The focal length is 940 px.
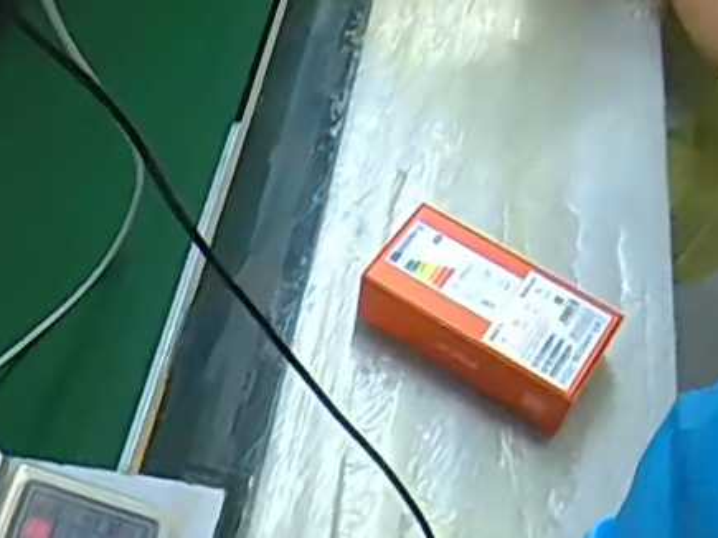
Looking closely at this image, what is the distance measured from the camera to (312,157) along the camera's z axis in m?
0.85

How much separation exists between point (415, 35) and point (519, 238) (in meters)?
0.26

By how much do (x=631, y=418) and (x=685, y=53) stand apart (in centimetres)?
45.2

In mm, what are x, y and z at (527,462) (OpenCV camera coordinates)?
(124, 143, 697)

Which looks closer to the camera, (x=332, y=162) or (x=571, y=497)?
(x=571, y=497)

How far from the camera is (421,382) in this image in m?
0.72

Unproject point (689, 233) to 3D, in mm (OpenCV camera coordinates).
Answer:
(386, -41, 1101)

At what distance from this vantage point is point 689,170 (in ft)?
3.48

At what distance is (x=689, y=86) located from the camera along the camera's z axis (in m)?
1.01

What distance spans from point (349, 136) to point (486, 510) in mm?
375

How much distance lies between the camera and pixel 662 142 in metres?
1.06

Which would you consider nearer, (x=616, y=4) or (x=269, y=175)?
(x=269, y=175)

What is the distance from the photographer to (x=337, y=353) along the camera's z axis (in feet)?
2.40

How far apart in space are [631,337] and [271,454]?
308mm

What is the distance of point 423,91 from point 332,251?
0.765 ft

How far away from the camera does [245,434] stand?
0.69 metres

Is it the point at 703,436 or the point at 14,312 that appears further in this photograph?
the point at 14,312

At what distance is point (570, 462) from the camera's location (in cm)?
69.8

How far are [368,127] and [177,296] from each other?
26.4 cm

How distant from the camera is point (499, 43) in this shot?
987 mm

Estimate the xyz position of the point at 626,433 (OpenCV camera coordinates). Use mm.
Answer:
(203, 125, 716)

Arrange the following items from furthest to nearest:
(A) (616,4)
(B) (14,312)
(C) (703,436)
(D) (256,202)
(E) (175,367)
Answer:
(A) (616,4) > (D) (256,202) > (E) (175,367) > (B) (14,312) > (C) (703,436)

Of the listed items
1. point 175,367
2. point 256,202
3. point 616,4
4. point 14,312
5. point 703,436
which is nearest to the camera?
point 703,436
